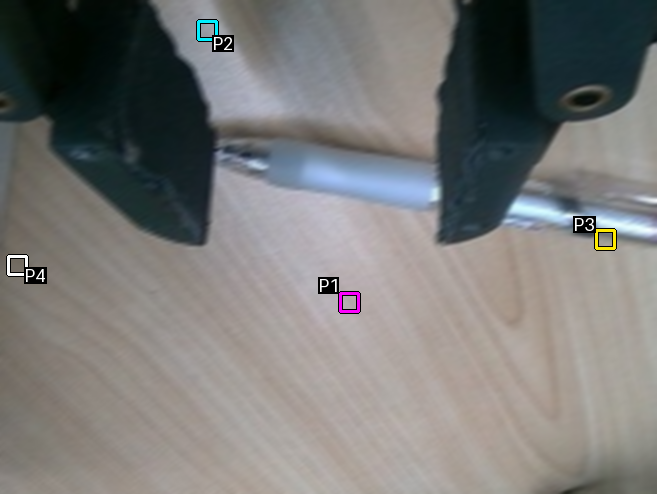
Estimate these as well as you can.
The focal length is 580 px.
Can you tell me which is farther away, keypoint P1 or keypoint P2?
keypoint P1

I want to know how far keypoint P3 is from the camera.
0.141 m

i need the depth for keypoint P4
0.163 m

